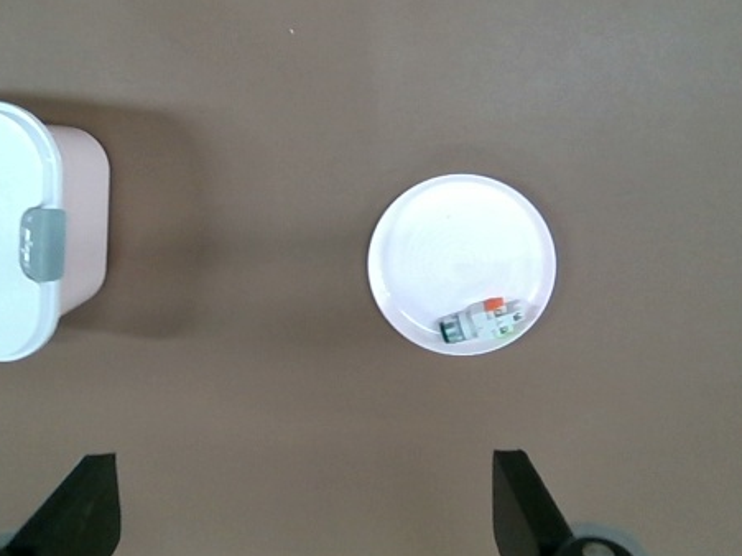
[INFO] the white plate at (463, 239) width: 18.6 centimetres.
